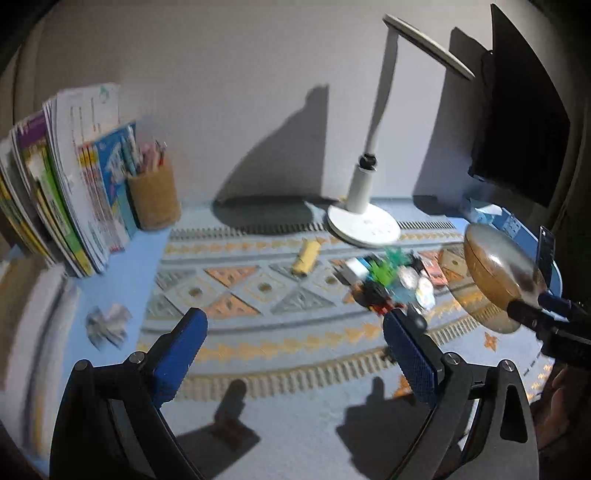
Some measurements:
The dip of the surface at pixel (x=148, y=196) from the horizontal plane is 87 deg.
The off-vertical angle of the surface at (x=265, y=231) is 90 deg.
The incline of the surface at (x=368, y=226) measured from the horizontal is 2 deg.
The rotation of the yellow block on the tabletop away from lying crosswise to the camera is 73 deg.
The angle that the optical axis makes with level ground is 38 deg.
